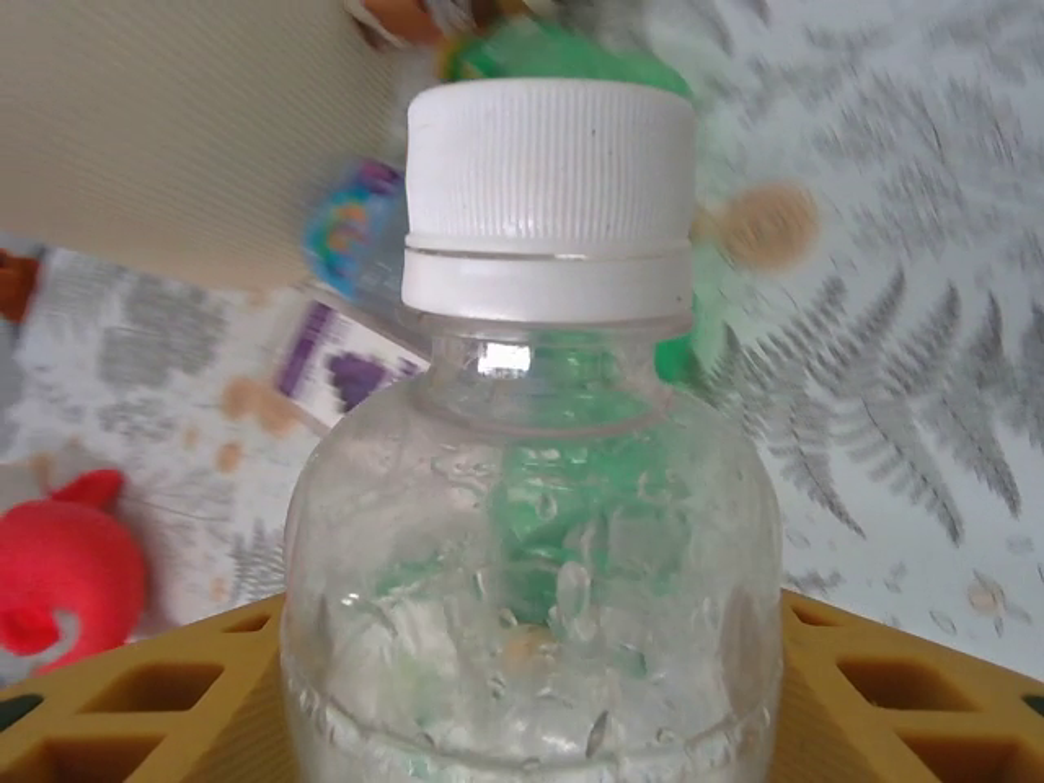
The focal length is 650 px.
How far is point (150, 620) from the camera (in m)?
0.409
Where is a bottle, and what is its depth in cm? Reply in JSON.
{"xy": [534, 534], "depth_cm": 6.3}
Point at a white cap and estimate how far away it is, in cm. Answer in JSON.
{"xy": [552, 186], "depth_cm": 6.3}
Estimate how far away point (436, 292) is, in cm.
7.0
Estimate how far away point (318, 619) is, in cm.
7.0
